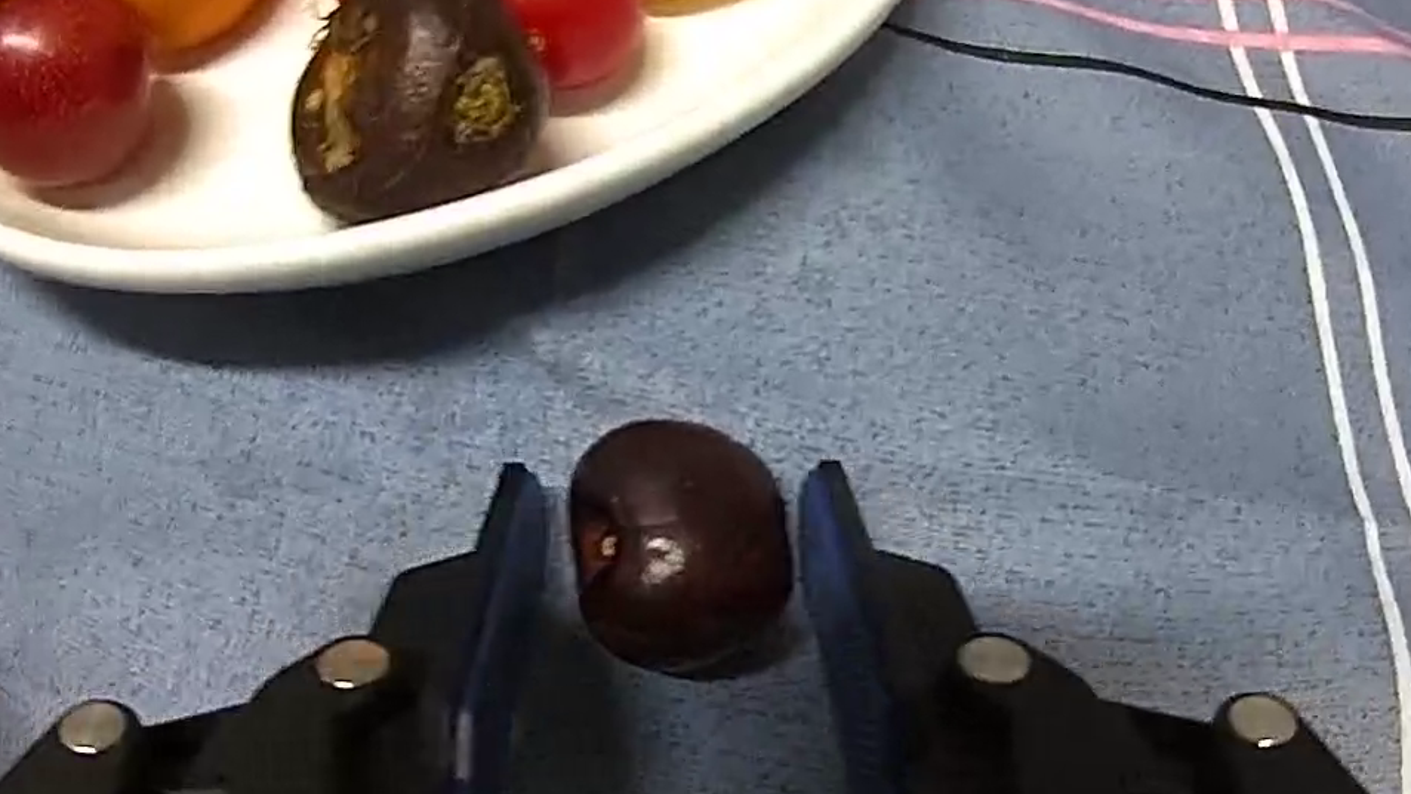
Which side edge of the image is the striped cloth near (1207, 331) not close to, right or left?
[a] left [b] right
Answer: [a] left
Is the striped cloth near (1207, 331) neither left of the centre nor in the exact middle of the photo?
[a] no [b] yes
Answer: [b] yes
